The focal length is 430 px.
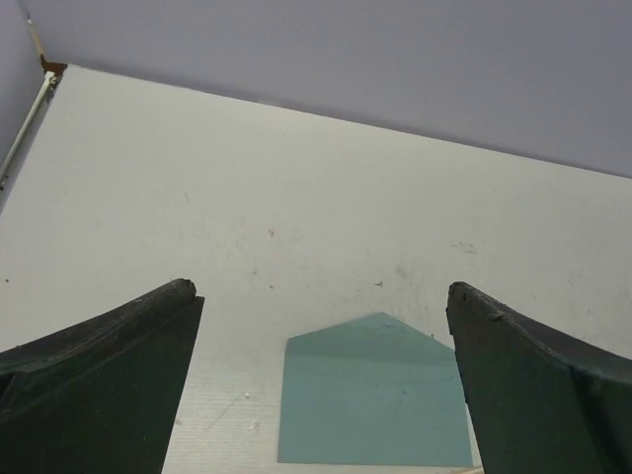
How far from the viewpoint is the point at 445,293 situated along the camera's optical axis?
22.47 inches

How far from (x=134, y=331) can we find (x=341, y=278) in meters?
0.448

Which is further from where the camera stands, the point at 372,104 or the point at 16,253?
the point at 372,104

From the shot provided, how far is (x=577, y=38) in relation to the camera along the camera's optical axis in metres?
0.549

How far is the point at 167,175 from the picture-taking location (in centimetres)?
56.6

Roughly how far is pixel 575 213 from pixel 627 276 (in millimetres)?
128

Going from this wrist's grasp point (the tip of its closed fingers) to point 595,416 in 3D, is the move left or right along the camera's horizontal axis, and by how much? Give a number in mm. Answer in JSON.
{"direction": "right", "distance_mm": 40}

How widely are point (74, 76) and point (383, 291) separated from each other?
521 millimetres

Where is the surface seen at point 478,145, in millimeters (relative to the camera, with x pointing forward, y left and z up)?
(732, -283, 159)

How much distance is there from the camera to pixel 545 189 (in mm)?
720

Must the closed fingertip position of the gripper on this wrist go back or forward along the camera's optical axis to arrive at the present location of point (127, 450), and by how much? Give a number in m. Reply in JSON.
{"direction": "back", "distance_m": 0.046}

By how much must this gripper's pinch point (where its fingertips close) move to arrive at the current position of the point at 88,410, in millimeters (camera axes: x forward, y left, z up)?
(-62, 48, -16)

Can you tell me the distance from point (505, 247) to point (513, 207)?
85 mm

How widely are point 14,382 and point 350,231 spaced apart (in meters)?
0.528

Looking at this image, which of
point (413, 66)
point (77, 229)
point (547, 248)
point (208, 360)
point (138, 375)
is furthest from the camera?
point (547, 248)

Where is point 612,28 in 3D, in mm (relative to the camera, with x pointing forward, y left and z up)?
(533, -385, 271)

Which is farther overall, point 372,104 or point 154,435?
point 372,104

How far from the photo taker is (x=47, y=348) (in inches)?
3.47

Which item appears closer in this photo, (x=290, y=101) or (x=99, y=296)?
(x=99, y=296)

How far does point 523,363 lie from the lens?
8.6 centimetres

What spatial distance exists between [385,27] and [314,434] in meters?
0.500

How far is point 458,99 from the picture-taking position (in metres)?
0.647

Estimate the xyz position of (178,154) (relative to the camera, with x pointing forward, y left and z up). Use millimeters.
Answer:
(585, 185, 111)

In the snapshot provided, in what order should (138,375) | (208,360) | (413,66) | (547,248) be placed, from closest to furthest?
(138,375)
(208,360)
(413,66)
(547,248)

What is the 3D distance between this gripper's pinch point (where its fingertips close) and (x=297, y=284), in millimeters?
384

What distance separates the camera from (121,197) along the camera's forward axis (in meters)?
0.536

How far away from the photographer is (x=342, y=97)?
0.655 m
